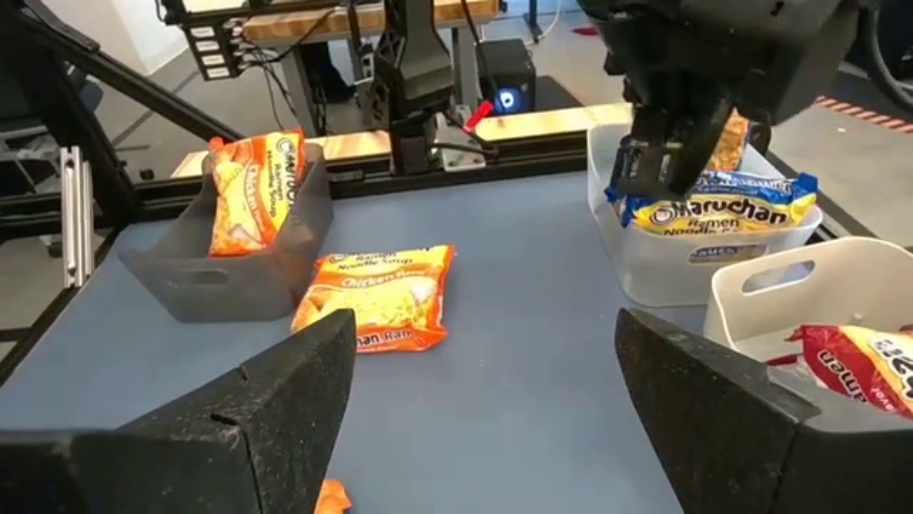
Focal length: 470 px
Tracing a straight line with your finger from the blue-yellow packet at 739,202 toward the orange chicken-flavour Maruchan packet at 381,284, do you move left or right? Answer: left
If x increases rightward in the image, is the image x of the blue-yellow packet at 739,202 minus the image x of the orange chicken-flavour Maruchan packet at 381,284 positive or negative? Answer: positive
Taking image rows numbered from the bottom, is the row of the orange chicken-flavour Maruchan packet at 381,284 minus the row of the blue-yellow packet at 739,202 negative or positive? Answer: negative
